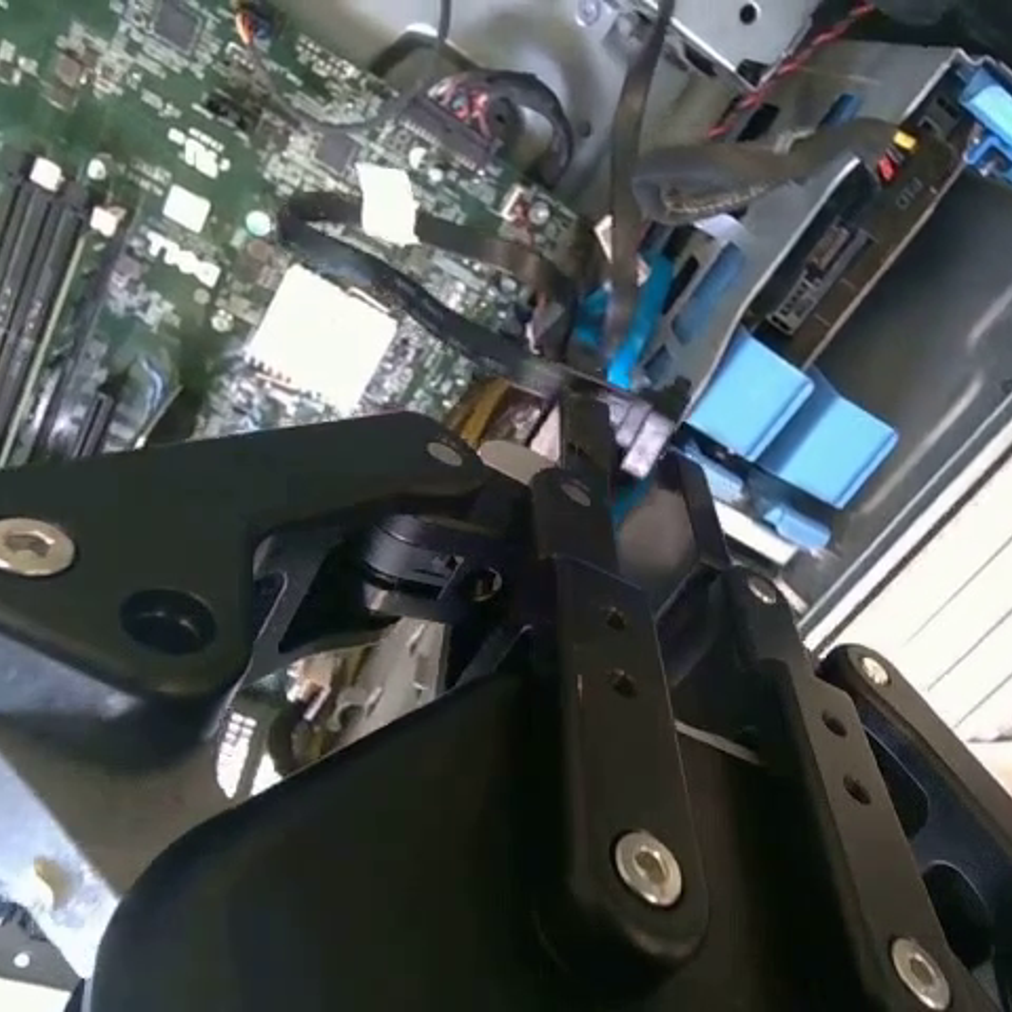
What's the white tag at (386, 188)'s width (millimeters)? Format: JSON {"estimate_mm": 19}
Distance of the white tag at (386, 188) from the lens (millimeters)? Format: JSON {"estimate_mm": 298}
